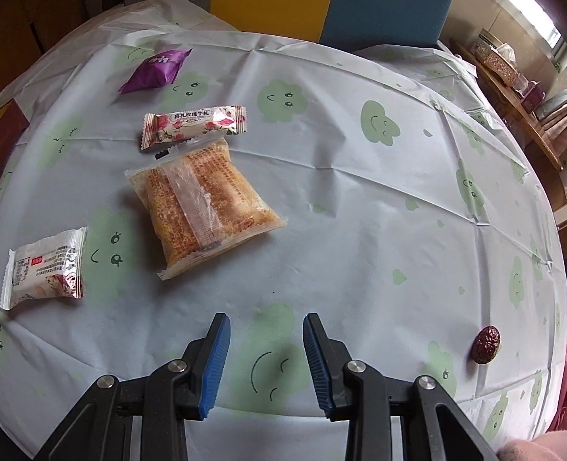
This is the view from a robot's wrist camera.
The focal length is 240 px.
Where in the image do you see the orange crisp-cake pack, and how far from the camera (in inches)? -> (202, 201), 5.0 inches
Point to a purple sachet, then give the depth in inches. -> (156, 70), 6.7 inches
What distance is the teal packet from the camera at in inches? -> no teal packet in view
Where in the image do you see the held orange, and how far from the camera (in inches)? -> no held orange visible
Depth check: is the spot at (384, 394) in front of the spot at (377, 319) from the camera's point of view? True or false? -> true
camera distance: the spot at (354, 214) less than the spot at (303, 286)? True or false? -> false
